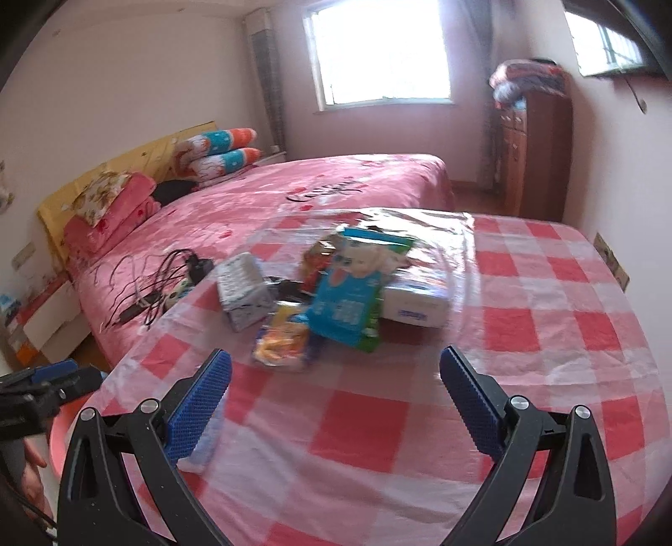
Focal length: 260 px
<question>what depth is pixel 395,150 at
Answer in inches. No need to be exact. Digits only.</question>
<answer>92</answer>
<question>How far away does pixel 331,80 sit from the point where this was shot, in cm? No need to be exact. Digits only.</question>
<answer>223</answer>
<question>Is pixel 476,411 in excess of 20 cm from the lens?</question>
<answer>no</answer>
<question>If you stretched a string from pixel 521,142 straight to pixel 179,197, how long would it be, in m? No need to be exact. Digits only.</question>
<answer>2.31</answer>
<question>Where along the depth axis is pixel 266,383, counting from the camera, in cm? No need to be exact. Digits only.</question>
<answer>20</answer>
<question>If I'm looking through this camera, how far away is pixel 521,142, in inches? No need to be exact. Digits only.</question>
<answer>42</answer>
